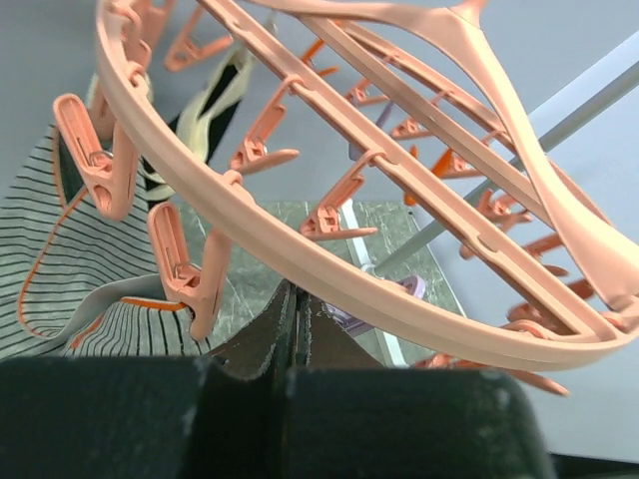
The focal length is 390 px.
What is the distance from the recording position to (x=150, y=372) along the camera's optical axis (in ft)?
0.11

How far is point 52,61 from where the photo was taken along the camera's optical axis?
34.2 centimetres

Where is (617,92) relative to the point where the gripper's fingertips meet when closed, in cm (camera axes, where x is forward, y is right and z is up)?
(26.0, 32.3, 17.6)

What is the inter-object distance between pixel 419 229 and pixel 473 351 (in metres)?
0.89

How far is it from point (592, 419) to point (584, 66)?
0.70 m

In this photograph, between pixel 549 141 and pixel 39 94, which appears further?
pixel 549 141

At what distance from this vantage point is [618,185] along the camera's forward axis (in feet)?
2.36

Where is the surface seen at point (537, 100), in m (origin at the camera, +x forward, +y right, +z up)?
(0.789, 0.448, 0.289)

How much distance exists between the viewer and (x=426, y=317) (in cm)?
12.0

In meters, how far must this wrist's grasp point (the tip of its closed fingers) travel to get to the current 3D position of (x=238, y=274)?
0.47

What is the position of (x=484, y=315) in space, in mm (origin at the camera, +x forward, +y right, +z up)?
(929, 398, -176)

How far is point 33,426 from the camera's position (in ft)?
0.10

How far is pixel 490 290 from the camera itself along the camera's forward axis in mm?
914

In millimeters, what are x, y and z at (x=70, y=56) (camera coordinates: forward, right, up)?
(343, -220, 165)

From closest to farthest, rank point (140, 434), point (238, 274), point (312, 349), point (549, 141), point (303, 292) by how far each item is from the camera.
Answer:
1. point (140, 434)
2. point (312, 349)
3. point (303, 292)
4. point (549, 141)
5. point (238, 274)

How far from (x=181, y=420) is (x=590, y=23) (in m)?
0.82

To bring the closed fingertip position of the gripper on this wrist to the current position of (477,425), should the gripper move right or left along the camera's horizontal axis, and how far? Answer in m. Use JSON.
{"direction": "right", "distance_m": 0.018}

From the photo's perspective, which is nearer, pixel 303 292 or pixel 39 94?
pixel 303 292

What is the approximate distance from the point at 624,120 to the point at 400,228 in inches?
18.41

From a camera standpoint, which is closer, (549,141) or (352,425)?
(352,425)

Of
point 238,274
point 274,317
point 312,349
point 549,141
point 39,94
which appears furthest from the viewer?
point 238,274

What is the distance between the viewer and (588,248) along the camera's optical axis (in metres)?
0.16

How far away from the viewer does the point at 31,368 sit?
0.109 ft

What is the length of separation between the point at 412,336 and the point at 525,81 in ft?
2.47

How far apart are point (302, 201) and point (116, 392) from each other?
0.75 meters

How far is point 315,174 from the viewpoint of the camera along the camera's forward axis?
2.357 ft

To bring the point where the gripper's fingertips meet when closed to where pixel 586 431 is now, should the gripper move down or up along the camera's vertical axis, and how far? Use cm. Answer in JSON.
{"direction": "down", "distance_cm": 37.0}
